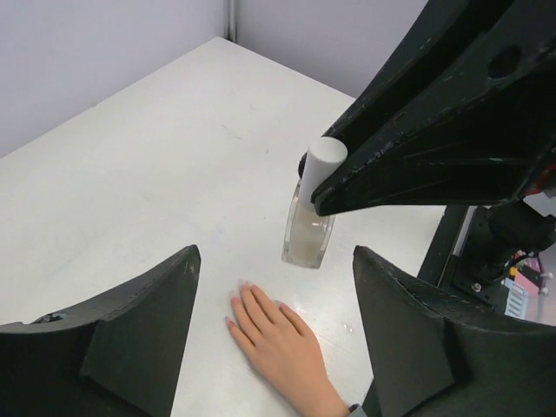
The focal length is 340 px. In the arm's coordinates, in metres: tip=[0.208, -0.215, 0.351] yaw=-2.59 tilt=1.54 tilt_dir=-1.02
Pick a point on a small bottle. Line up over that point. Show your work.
Small bottle: pixel (307, 229)
Where the gripper would land: (246, 394)
Gap right in the picture ~ 0.013 m
Gap up in the picture ~ 0.007 m
Picture right, in the arm's axes = (cos(yaw), sin(yaw)) = (cos(-2.59), sin(-2.59)) = (-0.852, -0.524)
Picture up, in the arm's axes = (-sin(yaw), cos(yaw)) = (0.524, -0.852)
Move = gap right * picture right + gap up * picture up = 0.013 * (-0.852, -0.524) + 0.007 * (0.524, -0.852) = (-0.007, -0.013) m
Goal = tip + move = (0.208, -0.215) + (-0.007, -0.013) = (0.201, -0.228) m
Length of the move = sqrt((-0.007)**2 + (-0.013)**2) = 0.015 m
Lined up before moving (within 0.02 m)? 0.015 < 0.02, so yes
